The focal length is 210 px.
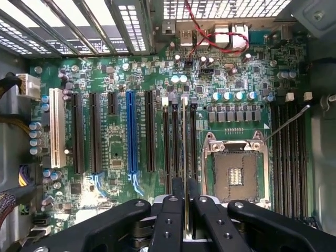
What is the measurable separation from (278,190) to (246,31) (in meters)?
0.179

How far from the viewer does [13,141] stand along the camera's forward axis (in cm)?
21.6

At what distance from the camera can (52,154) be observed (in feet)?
0.723

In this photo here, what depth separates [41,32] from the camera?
17.8 centimetres

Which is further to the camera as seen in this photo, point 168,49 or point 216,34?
point 168,49

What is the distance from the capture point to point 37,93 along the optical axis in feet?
0.754

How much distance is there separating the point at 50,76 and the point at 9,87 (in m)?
0.063

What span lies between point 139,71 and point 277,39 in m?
0.159

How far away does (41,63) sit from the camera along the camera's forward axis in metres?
0.236

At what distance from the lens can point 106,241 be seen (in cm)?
8.5

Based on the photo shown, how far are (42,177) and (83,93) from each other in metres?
0.105

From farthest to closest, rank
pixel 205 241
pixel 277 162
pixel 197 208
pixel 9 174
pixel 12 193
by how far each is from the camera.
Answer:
pixel 277 162, pixel 9 174, pixel 12 193, pixel 197 208, pixel 205 241

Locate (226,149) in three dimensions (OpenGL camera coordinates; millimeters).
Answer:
(67, -24, -236)

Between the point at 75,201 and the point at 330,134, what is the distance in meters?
0.289

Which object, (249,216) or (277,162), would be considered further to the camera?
(277,162)

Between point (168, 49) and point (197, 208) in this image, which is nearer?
point (197, 208)

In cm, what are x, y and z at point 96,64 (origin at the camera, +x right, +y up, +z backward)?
(-8.2, 7.3, -23.7)

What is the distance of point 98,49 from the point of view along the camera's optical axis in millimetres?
224

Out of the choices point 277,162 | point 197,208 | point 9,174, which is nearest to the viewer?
point 197,208

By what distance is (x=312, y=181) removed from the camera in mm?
237

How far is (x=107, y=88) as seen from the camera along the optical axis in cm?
23.7

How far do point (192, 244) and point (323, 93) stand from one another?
227mm

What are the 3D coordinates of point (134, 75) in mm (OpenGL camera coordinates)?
(-38, 61, -238)
